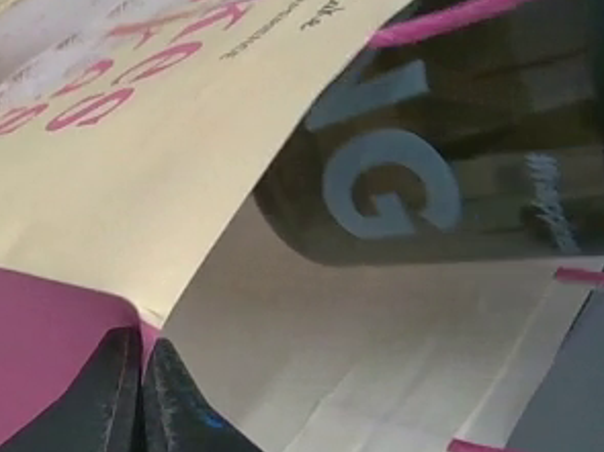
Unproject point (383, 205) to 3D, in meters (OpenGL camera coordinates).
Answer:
(0.020, 0.005, -0.212)

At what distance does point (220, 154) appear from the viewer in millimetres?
148

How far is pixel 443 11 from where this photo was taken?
181mm

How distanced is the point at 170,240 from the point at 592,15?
9.2 cm

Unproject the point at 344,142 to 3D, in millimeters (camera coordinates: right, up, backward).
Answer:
(10, 21, -206)

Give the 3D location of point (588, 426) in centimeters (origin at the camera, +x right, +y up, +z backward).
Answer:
(19.4, -13.9, -59.3)

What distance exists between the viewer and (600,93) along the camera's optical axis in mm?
165

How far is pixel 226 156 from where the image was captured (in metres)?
0.15

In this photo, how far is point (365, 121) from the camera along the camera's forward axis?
7.89 inches

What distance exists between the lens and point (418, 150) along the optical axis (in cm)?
19.6

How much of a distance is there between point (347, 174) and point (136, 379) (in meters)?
0.11

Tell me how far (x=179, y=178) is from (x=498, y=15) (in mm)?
76

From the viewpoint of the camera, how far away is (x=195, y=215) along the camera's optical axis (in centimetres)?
13.6

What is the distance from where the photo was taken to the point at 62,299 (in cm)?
13.6

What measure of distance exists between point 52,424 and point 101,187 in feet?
0.23

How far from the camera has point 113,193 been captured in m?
0.15
